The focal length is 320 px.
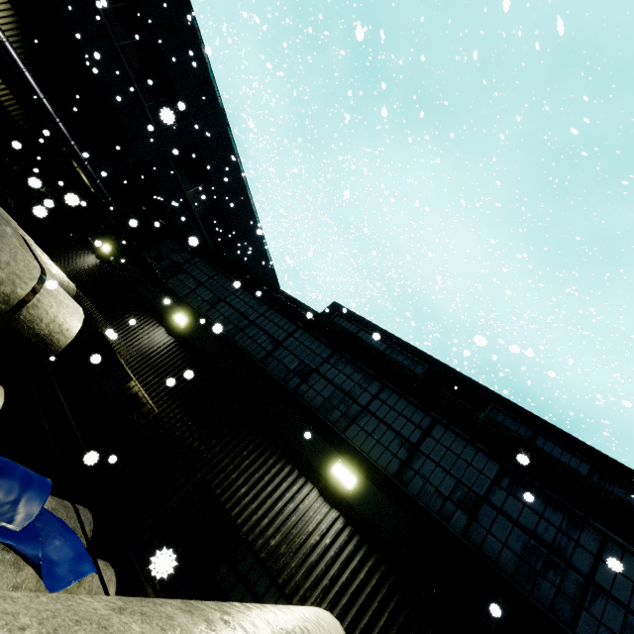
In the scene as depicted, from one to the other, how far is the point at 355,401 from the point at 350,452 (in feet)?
3.59

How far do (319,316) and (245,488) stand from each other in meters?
4.10

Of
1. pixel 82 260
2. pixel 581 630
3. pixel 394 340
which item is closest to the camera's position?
pixel 581 630

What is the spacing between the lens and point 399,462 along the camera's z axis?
224 inches

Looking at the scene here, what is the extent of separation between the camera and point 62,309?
6367mm

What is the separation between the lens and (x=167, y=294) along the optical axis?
9.67 m

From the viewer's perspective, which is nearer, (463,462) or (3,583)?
(3,583)

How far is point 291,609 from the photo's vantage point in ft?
9.22

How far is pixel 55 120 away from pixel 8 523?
1519 cm

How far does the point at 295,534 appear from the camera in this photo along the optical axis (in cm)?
506

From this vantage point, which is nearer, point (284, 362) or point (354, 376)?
point (354, 376)

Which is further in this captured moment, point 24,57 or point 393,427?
point 24,57

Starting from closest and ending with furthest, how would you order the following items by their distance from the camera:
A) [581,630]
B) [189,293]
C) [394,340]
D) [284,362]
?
1. [581,630]
2. [284,362]
3. [189,293]
4. [394,340]

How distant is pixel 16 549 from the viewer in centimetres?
357

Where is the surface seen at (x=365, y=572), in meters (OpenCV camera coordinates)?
(0.70, 3.72, 4.62)

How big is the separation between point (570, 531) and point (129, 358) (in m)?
9.53

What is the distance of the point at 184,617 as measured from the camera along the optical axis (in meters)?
1.17

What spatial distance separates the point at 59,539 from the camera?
162 inches

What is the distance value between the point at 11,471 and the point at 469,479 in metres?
6.44

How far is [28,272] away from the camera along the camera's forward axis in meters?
5.77

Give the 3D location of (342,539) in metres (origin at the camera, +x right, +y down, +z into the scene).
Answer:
(0.39, 3.46, 4.93)

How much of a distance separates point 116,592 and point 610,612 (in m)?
6.95

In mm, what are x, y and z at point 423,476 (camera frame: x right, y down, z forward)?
(1838, 2762, 5473)
